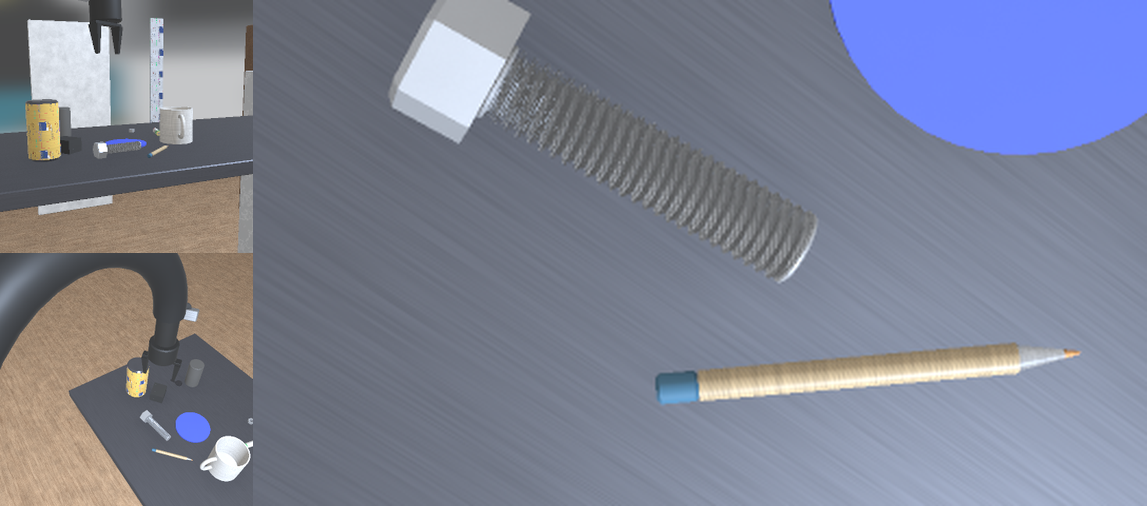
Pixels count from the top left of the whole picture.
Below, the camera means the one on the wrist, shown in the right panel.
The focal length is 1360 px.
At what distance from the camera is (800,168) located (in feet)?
1.138

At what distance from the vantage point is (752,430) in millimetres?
371

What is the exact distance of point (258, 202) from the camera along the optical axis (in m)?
0.344

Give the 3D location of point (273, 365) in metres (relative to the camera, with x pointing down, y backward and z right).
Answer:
(0.030, -0.359, -0.113)

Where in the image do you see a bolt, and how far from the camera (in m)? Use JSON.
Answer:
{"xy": [586, 131], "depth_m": 0.320}

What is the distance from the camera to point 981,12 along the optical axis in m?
0.331

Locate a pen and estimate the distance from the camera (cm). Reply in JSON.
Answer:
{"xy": [852, 371], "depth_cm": 35.8}

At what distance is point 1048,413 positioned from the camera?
37.3 cm

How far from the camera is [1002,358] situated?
1.176 ft

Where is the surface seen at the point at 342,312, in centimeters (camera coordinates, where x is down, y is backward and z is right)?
(1.6, -35.5, -9.3)

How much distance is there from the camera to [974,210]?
353 mm

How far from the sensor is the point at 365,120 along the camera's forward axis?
1.110 ft
